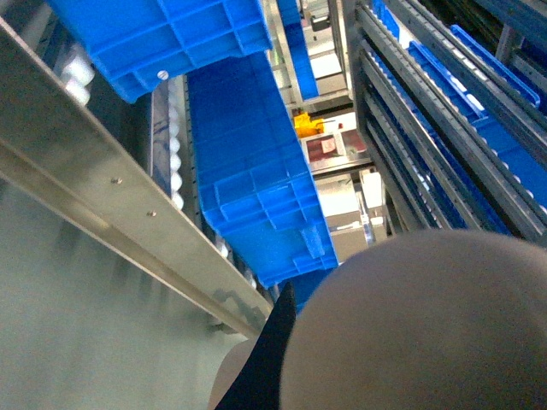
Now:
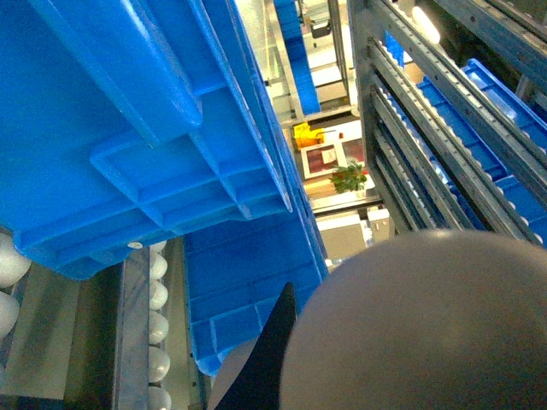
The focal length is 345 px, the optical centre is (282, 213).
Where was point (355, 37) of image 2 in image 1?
[344, 3]
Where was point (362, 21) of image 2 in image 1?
out of view
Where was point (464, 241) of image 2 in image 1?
on the gripper
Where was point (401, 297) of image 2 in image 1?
on the gripper
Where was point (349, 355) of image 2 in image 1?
on the gripper
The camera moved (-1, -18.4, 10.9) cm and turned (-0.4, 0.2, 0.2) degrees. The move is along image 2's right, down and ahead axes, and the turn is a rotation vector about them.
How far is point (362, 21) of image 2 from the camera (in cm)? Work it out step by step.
Match in image 1: out of view, so can't triangulate
Estimated depth ~ 94.9 cm
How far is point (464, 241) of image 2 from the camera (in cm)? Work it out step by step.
Match in image 1: it moves with the camera, so can't triangulate
Estimated depth ~ 6.5 cm
